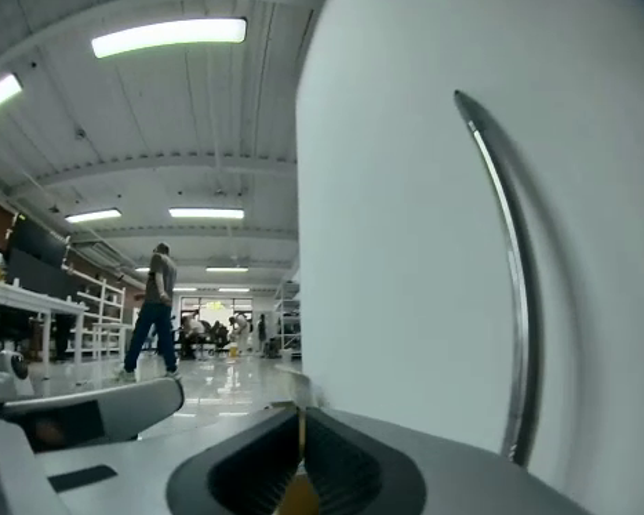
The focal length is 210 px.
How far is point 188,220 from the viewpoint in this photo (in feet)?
13.236

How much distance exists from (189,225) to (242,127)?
9.172 ft

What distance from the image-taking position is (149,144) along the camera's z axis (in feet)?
7.418

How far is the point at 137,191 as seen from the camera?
2.919m

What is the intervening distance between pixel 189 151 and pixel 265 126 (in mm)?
1136

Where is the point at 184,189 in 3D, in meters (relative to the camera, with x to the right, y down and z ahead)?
(-2.340, -1.264, 3.212)

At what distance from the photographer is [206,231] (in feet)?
14.313

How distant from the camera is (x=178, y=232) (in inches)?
163.04

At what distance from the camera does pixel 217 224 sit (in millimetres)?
4369

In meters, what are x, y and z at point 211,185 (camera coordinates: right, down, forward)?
(-1.823, -1.273, 3.269)

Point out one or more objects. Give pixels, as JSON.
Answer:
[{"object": "handle", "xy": [526, 316]}]

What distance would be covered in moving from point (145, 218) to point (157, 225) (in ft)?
1.151

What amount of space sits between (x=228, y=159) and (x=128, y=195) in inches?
83.77

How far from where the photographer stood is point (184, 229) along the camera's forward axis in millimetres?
4198

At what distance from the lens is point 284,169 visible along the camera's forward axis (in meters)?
3.033
